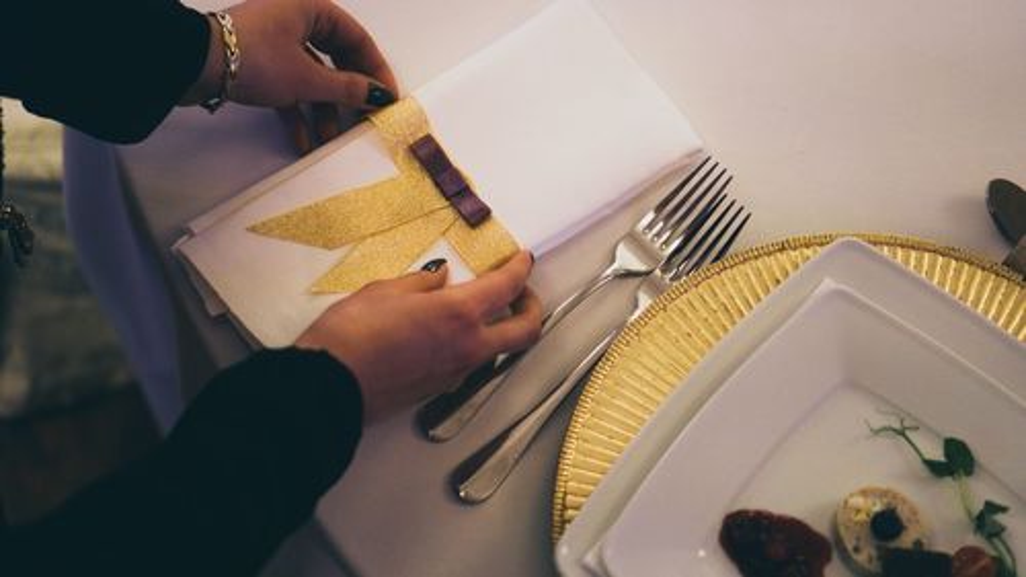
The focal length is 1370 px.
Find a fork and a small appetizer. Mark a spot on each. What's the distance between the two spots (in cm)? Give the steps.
Fork: pixel (622, 267), depth ≈ 67.2 cm
Small appetizer: pixel (877, 526), depth ≈ 58.0 cm
Difference across the image ≈ 14.9 cm
Depth difference = 67.2 - 58.0 = 9.2 cm
Total distance = √(difference across the image² + depth difference²) = √(14.9² + 9.2²) = 17.5 cm
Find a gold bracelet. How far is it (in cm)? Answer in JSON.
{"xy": [228, 60], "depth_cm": 66.8}
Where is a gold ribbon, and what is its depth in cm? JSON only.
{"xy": [390, 216], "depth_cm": 66.7}
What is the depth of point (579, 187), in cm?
68.5
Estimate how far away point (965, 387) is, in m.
0.59
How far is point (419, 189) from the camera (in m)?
0.68
